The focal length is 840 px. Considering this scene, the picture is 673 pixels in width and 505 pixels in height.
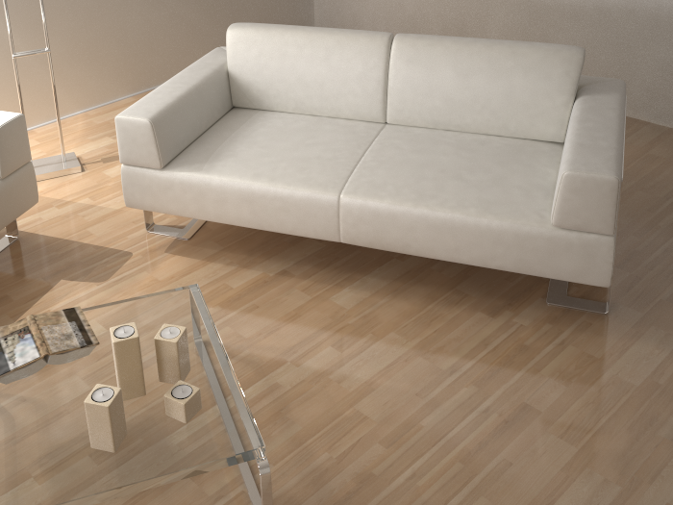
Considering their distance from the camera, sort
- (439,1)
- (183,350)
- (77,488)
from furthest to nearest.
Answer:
1. (439,1)
2. (183,350)
3. (77,488)

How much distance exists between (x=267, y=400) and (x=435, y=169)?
0.99 meters

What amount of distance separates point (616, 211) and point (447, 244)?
54 cm

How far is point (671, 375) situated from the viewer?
8.95ft

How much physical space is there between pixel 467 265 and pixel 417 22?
234cm

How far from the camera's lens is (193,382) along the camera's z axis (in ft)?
7.61

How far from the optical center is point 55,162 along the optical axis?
3.98 m

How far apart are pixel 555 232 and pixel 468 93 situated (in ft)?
2.47

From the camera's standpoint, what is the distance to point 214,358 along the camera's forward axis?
7.88 feet

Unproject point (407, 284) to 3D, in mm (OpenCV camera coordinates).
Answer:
(252, 107, 3144)

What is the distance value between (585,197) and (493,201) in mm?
315

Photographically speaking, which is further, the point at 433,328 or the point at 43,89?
the point at 43,89

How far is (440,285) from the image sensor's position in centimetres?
314

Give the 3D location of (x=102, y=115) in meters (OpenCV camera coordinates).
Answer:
(-1.30, -0.74, 4.56)

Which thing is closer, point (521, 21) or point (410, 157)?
point (410, 157)

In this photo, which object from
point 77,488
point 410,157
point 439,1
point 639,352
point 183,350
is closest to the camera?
point 77,488

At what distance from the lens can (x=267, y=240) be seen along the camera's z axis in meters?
3.41

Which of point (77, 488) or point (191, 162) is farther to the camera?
point (191, 162)

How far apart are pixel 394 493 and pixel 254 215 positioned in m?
1.12

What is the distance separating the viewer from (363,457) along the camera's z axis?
8.05ft

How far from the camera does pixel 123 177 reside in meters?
3.19

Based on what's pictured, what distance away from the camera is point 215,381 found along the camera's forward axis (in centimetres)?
232

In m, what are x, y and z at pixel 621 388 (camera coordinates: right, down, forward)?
(0.83, 0.38, 2.68)
